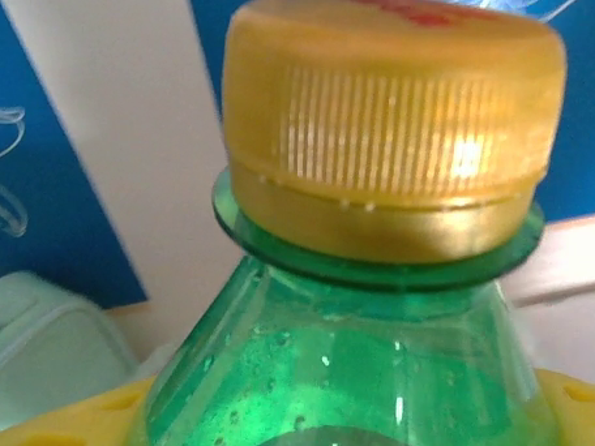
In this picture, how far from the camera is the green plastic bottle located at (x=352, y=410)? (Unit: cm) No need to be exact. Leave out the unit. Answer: 7
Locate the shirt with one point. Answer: no shirt visible
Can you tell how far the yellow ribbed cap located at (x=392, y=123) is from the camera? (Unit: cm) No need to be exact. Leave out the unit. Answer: 7
